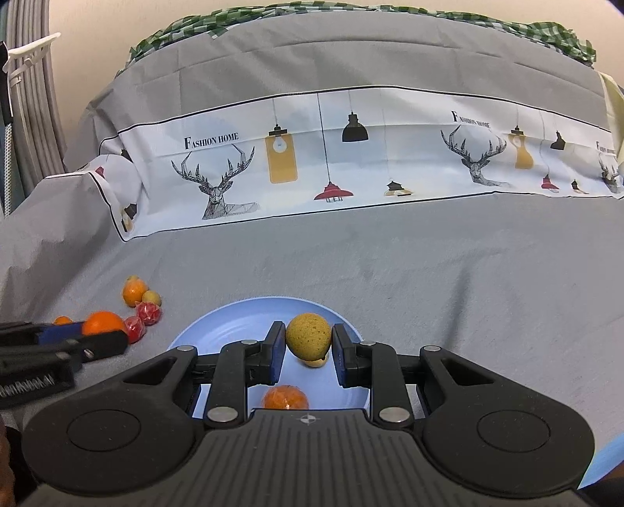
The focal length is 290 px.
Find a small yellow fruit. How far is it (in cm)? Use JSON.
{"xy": [308, 331], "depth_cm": 13.3}
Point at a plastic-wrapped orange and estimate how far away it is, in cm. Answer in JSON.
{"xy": [280, 396], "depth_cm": 20.7}
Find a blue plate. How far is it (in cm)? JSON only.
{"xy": [248, 319], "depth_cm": 31.6}
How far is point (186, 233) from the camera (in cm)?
53.3
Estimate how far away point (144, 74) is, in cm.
53.7
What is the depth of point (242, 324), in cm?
31.3
